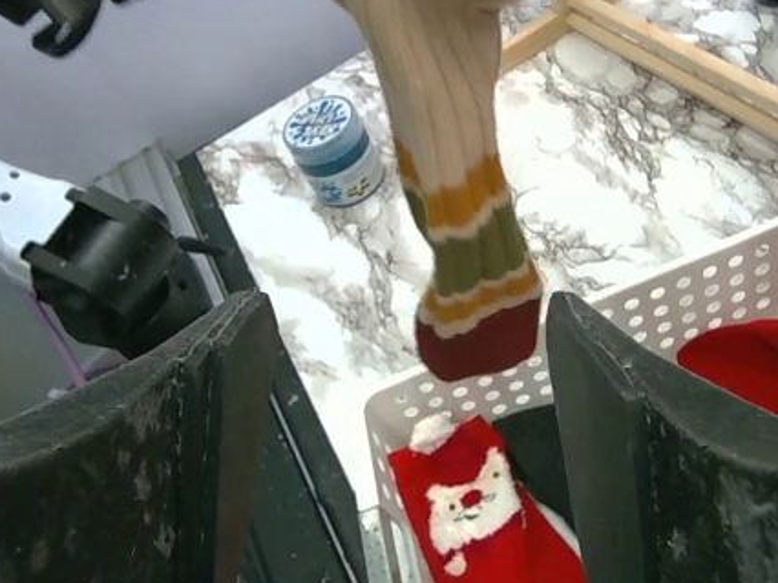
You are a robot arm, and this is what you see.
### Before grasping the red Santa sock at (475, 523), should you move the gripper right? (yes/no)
yes

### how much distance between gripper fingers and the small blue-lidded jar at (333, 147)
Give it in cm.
43.1 centimeters

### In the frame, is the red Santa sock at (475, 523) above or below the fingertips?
below

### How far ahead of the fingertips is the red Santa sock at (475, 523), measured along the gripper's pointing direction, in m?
0.036 meters

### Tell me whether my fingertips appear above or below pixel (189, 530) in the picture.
above

